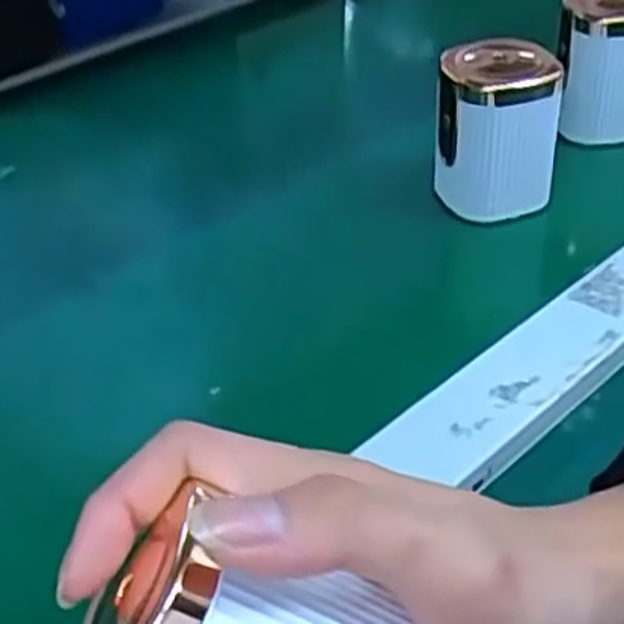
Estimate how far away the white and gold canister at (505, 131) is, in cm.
46.0
